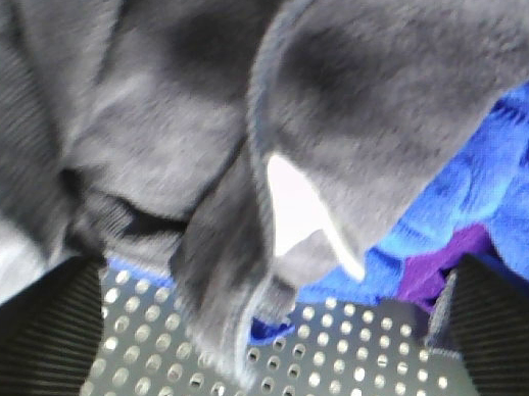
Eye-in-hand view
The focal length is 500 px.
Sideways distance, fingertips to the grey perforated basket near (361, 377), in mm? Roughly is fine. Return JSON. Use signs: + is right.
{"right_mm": 42}

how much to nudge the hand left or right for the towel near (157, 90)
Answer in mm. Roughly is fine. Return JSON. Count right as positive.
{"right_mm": -35}

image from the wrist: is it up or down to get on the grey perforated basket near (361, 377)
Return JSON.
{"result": "down"}

